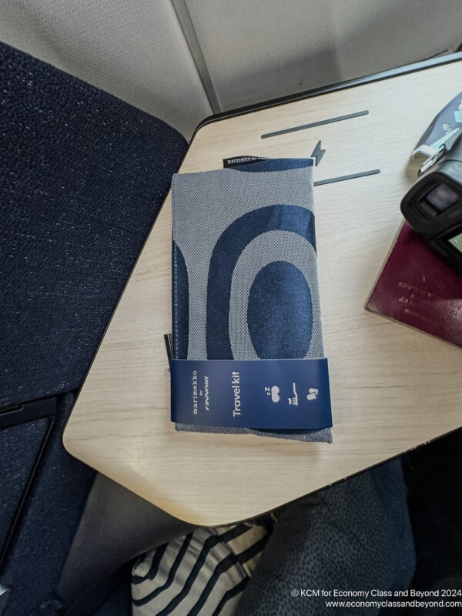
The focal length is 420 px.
Grasp planning: width of the travel kit pouch seen at (249, 304)? A rough figure will do.
Side to side, the width of the travel kit pouch seen at (249, 304) is about 12 centimeters.
Can you tell me whether the blue paper band seen at (252, 393) or the travel kit pouch seen at (249, 304) is the bigger object?
If the blue paper band seen at (252, 393) and the travel kit pouch seen at (249, 304) were placed side by side, the bigger would be the travel kit pouch.
Tell me how far into the scene the travel kit pouch seen at (249, 304) sits, measured from the camera. A rough figure will do.
The camera's distance to the travel kit pouch seen at (249, 304) comes out to 33 centimeters.
